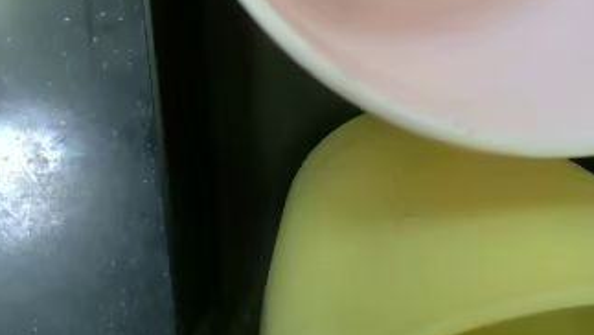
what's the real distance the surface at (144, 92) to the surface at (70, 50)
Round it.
about 2 cm
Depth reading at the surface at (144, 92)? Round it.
about 14 cm
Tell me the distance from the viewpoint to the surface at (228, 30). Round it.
about 13 cm
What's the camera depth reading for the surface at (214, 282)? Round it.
about 15 cm
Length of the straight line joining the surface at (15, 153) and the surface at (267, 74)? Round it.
about 6 cm
